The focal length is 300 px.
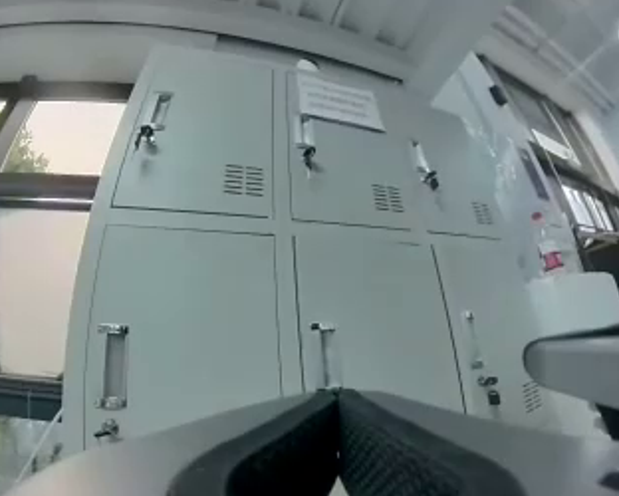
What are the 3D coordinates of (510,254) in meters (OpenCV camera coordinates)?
(0.508, 0.018, 0.660)

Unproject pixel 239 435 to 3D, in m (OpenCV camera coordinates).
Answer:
(-0.021, 0.053, 0.076)

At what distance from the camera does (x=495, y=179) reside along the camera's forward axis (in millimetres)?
904

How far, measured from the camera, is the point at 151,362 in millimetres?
356

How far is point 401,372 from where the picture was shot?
0.450 meters

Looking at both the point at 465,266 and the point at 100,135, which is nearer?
the point at 465,266

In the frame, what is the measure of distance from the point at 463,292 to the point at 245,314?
0.428 metres

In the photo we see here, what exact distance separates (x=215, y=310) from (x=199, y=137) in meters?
0.316

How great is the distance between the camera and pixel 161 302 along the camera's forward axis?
0.391 metres

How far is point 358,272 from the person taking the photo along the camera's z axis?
0.503 meters

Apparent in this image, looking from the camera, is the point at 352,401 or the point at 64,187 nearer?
the point at 352,401

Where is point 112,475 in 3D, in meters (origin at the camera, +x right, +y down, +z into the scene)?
(-0.047, 0.053, 0.054)

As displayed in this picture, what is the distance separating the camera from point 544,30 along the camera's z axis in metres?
2.992

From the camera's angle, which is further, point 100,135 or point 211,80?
point 100,135

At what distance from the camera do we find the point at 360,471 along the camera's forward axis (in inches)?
3.36

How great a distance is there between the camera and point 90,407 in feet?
1.010

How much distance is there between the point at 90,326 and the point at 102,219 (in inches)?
6.28

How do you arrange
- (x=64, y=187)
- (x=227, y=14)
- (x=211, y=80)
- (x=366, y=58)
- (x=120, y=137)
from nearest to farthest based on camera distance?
(x=120, y=137), (x=211, y=80), (x=64, y=187), (x=227, y=14), (x=366, y=58)

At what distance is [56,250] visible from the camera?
1058 millimetres

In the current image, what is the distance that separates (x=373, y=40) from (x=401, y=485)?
202.3 centimetres

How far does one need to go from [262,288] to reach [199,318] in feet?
0.330

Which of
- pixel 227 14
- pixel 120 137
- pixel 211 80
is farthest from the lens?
pixel 227 14

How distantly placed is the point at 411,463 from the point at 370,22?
1.984 metres
